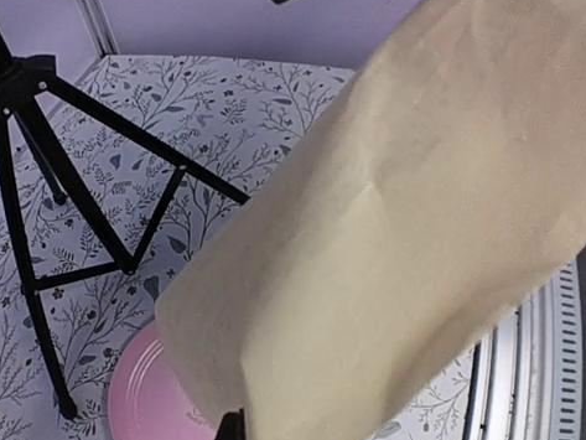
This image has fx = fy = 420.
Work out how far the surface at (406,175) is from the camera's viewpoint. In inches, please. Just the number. 3.2
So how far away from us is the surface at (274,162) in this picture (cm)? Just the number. 55.7
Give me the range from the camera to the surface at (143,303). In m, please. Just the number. 0.443
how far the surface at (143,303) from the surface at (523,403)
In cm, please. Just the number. 41.8
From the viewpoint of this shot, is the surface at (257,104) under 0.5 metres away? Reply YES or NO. NO.
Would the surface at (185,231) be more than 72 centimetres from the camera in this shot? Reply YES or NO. NO.
